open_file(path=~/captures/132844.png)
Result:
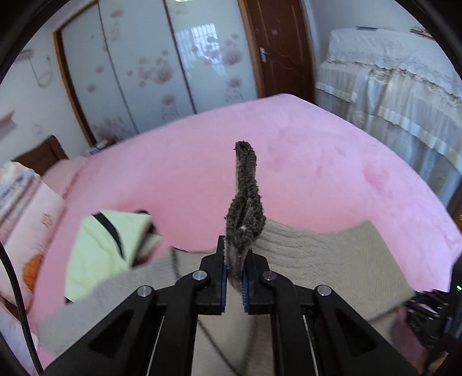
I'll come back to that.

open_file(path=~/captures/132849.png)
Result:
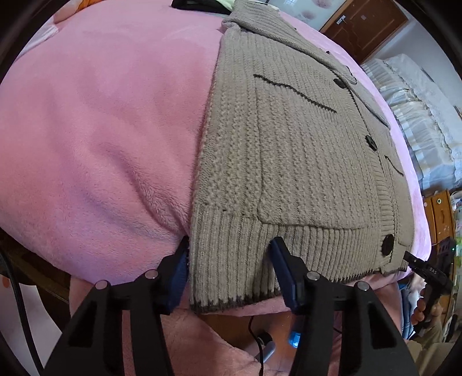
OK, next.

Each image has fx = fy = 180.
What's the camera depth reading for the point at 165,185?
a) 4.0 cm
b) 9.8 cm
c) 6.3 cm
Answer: b
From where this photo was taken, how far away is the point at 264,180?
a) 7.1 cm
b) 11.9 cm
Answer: b
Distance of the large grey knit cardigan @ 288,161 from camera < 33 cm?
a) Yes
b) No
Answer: a
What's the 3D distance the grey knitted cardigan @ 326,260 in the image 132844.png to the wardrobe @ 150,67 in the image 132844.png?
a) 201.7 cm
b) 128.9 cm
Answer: a
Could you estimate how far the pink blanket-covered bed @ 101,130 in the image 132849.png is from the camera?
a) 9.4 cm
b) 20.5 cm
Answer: a
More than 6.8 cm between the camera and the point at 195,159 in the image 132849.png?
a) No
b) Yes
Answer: b
